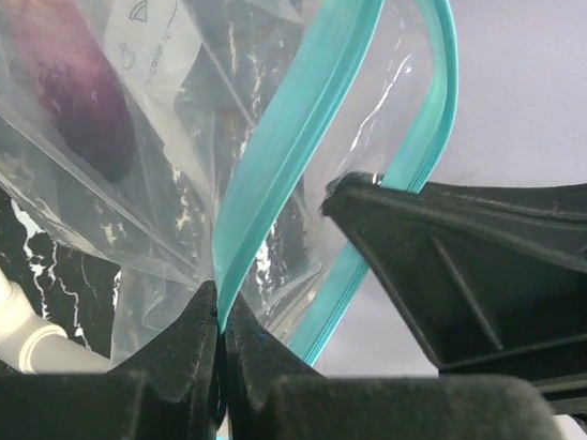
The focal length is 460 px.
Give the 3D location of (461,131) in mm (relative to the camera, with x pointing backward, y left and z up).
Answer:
(-590, -197, 106)

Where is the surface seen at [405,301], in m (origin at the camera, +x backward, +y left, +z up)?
(-0.174, -0.040, -0.030)

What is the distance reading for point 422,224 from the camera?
0.16m

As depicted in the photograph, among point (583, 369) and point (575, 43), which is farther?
point (575, 43)

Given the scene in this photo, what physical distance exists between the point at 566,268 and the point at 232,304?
0.11 m

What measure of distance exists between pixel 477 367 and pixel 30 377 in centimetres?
17.3

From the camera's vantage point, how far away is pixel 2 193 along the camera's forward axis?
0.26m

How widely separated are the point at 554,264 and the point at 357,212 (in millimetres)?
63

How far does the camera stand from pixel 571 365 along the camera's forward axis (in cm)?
16.0

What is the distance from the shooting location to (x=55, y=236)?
0.971ft

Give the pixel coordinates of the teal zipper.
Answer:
(296, 136)

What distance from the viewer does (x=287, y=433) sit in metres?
0.03

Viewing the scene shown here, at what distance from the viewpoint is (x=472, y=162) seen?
602mm

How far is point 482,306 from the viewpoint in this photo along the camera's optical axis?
17.0cm

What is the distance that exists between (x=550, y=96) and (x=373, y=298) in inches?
15.03

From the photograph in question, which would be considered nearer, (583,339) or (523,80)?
(583,339)

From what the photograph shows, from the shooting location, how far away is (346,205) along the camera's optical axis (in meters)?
0.16

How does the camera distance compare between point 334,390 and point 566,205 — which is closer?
point 334,390
